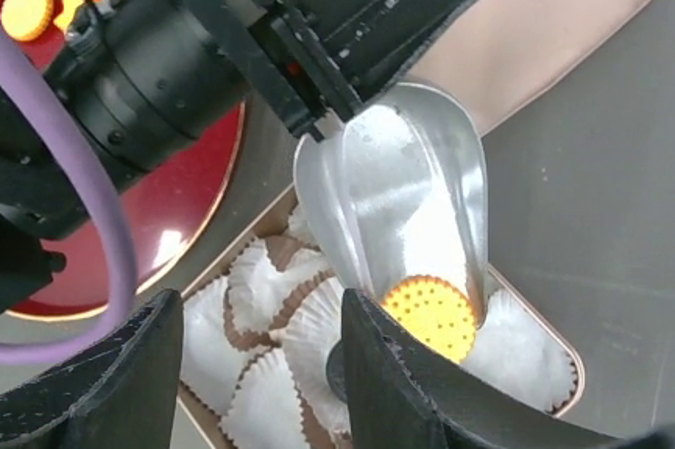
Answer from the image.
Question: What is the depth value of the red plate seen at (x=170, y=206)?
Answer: The camera is 436 mm from the red plate seen at (x=170, y=206).

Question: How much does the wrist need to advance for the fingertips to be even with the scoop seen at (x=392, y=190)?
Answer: I'd say 109 mm.

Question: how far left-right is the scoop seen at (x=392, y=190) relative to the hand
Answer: Maybe 57 mm to the right.

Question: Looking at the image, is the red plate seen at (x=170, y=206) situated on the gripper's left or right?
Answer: Left, judging by the image.

